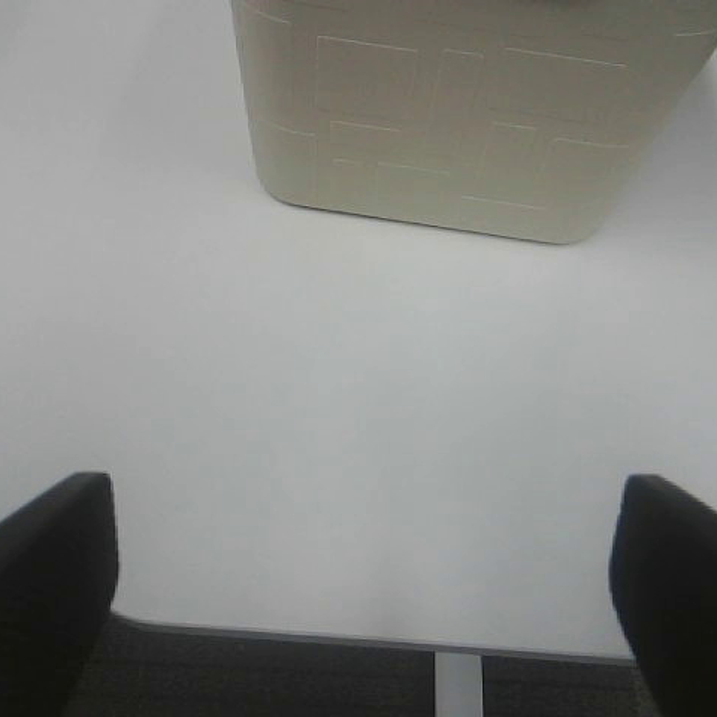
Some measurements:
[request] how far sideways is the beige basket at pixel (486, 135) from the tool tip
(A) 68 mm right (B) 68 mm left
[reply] A
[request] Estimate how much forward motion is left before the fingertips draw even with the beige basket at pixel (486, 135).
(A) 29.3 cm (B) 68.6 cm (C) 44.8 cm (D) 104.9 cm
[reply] A
